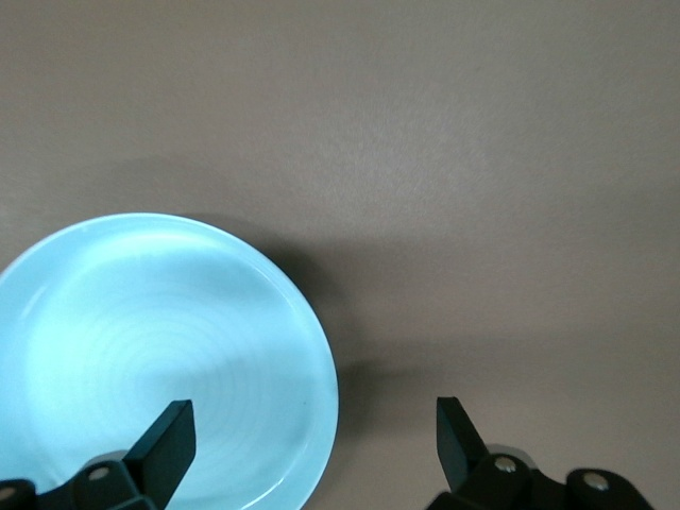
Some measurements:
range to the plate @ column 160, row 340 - 21.6 cm
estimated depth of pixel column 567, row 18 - 20.2 cm
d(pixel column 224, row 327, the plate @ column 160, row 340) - 3.5 cm
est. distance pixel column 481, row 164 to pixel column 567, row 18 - 8.2 cm
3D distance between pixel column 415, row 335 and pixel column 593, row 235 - 10.6 cm
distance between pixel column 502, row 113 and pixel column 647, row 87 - 7.5 cm
